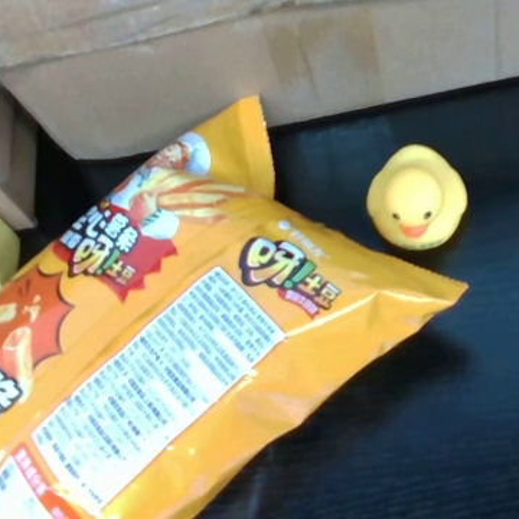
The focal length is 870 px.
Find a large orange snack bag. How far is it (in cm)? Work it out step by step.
Location: (195, 316)
Opposite edges: (50, 246), (237, 471)
Size in the image = √((237 − 50)² + (471 − 246)²) = 293 px
Real size ≈ 13.2 cm
Distance from the camera = focal length × real size / size in the image = 870 × 13.2 / 293 = 39.2 cm
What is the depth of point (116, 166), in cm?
49.1
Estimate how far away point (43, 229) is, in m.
0.479
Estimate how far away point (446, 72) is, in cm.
45.2
